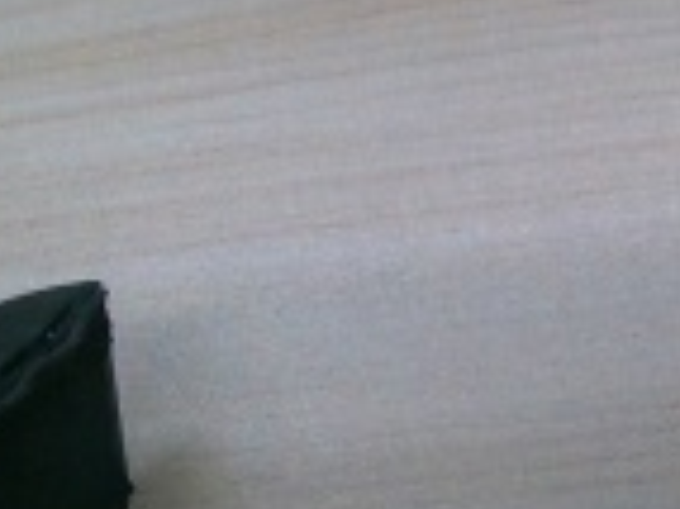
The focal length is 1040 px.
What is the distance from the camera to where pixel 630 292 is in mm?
109

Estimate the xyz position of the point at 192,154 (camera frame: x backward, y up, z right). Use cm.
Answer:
(-12.5, 1.2, -1.7)

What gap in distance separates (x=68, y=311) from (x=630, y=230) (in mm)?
60

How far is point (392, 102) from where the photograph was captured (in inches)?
4.91

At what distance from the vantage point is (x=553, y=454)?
0.334 feet

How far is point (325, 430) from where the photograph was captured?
0.106m

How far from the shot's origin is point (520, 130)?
12.0 centimetres

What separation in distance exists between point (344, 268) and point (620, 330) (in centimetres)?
3.1

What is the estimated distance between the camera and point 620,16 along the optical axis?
12.7cm

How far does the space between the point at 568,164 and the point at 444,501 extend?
0.137ft

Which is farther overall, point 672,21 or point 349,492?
point 672,21

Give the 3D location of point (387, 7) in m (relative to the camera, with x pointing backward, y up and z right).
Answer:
(-0.132, 0.031, 0.006)

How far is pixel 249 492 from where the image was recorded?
10.5cm

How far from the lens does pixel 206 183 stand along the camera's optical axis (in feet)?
0.403

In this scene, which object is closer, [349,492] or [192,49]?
[349,492]

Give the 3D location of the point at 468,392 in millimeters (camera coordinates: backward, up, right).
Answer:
(-106, -14, 14)

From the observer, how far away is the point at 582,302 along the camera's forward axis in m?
0.109

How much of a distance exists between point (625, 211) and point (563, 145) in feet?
0.037

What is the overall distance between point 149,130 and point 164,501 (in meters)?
0.045
